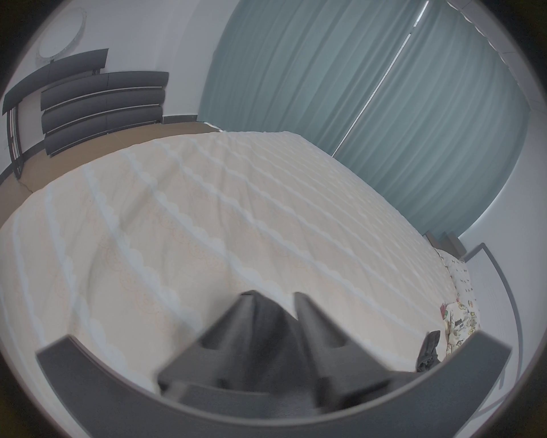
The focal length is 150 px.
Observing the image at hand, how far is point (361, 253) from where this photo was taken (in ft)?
0.946

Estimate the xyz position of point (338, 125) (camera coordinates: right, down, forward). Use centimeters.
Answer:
(55.8, -78.3, 105.8)

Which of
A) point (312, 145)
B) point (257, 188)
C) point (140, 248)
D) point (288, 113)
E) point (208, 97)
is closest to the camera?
point (140, 248)

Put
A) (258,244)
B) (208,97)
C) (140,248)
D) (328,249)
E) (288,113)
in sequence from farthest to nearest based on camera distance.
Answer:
(208,97)
(288,113)
(328,249)
(258,244)
(140,248)

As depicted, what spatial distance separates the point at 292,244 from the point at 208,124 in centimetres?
201.1

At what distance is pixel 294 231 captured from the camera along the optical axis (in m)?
0.244

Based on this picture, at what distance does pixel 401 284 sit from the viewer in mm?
281

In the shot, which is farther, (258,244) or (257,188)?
(257,188)

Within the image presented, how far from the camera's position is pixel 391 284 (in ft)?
0.858

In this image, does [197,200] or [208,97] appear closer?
[197,200]

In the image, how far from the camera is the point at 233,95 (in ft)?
4.109

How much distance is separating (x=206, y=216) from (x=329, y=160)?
0.812 meters

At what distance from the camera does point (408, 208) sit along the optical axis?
110.5cm

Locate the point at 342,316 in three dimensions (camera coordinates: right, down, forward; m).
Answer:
(0.096, 0.133, 0.167)

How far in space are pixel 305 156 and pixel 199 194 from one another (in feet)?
1.802

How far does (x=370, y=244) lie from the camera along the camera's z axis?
33.2cm

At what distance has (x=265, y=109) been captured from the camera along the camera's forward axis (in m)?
1.226

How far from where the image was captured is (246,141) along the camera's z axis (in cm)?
45.1

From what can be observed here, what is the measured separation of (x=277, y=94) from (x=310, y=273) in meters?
1.519

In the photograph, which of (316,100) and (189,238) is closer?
(189,238)

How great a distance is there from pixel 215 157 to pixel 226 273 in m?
0.254

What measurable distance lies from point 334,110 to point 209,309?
144.2 centimetres

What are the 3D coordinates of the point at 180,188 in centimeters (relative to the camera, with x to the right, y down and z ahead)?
(-13.9, -4.6, 19.9)
